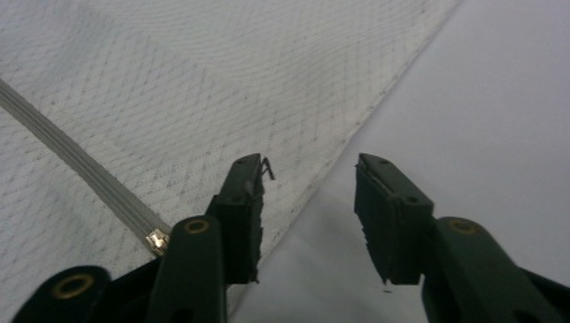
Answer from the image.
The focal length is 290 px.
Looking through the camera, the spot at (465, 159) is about 5.4 in away.
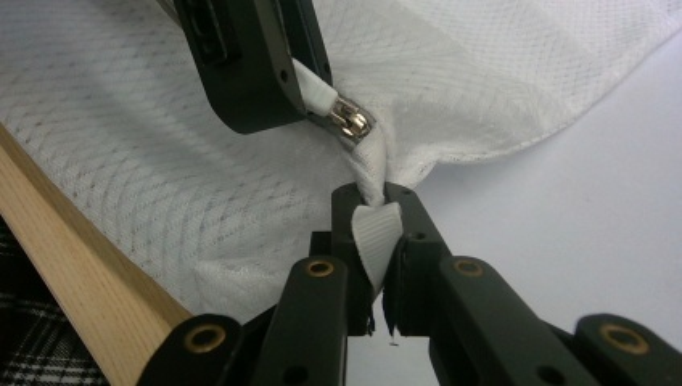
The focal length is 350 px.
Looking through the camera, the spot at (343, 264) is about 2.8 in away.
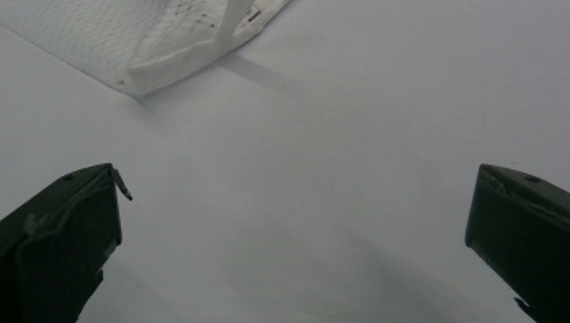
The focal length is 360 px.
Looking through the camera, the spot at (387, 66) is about 7.0 in away.
